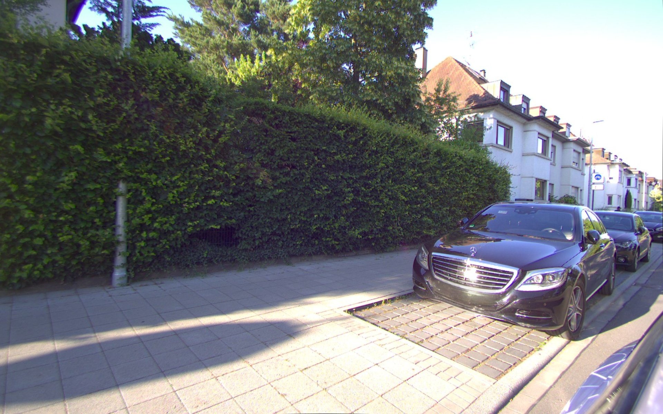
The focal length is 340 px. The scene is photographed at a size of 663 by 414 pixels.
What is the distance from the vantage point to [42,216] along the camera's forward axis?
4.09 metres

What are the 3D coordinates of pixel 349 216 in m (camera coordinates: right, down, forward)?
(0.50, 0.29, 7.52)

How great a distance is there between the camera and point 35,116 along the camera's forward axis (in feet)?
12.8

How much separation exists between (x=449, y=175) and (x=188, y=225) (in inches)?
294

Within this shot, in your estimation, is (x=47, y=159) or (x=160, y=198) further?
(x=160, y=198)

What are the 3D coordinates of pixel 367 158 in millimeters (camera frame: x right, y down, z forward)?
(872, -926, 7425)

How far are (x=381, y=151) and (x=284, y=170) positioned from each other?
2.55 meters

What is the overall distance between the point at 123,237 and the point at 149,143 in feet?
4.24

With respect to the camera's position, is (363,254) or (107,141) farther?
(363,254)

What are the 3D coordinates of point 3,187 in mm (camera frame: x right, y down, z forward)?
(-3638, -168, 3849)

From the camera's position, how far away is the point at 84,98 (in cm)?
423

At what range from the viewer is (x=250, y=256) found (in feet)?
20.1

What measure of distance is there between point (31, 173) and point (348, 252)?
5699mm

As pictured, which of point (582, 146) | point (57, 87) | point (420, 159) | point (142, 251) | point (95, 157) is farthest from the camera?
point (582, 146)

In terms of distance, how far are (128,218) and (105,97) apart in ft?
5.08

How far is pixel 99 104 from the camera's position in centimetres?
436

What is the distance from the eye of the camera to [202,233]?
5.97 m

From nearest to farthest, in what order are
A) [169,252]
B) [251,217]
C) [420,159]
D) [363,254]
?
[169,252]
[251,217]
[363,254]
[420,159]

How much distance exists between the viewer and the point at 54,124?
4.00 m

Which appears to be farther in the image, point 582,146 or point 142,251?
point 582,146

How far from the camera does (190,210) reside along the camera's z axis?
524 centimetres

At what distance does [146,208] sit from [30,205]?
1.23 m

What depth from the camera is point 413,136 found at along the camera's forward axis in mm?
8598
